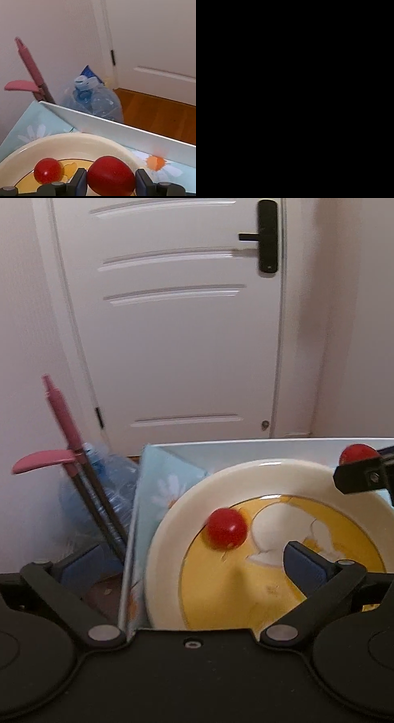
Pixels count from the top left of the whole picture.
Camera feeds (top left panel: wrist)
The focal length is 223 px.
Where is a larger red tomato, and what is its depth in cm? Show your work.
Pixel: (111, 177)
Opposite edges: (91, 164), (132, 193)
Size in pixels = sqrt((132 - 91)^2 + (193 - 164)^2) = 50 px
Actual size ≈ 3.2 cm
Depth = focal length * actual size / size in pixels = 223 * 3.2 / 50 = 14.3 cm
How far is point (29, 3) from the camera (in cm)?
73.9
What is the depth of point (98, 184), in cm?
13.3
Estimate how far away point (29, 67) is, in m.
0.415
